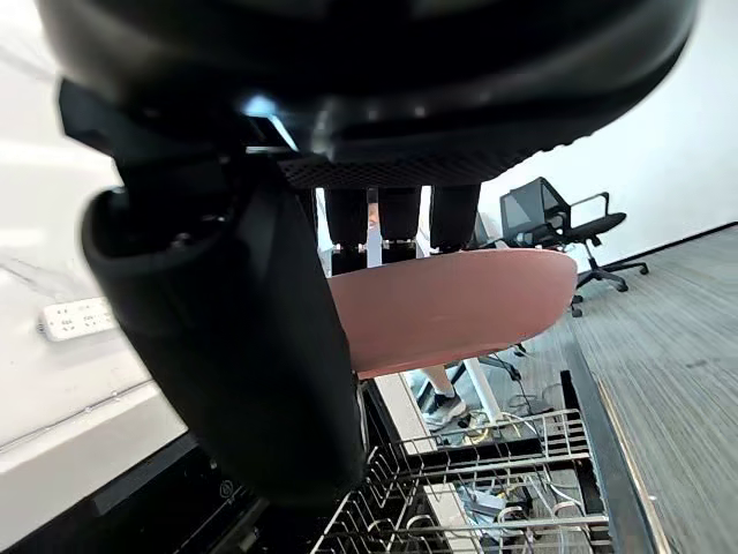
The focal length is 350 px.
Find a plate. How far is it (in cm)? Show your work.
Pixel: (461, 306)
Edges: (449, 255), (469, 358)
Apparent size = sqrt((469 - 449)^2 + (358 - 255)^2) = 105 px
Actual size: about 3.1 cm
Depth = focal length * actual size / apparent size = 350 * 3.1 / 105 = 10.3 cm
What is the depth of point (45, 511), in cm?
21.7
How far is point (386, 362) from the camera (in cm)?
10.0
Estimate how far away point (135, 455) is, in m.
0.275
